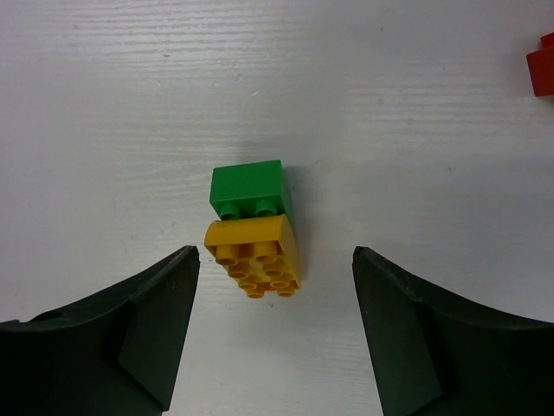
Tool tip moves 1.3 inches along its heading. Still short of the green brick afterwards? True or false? false
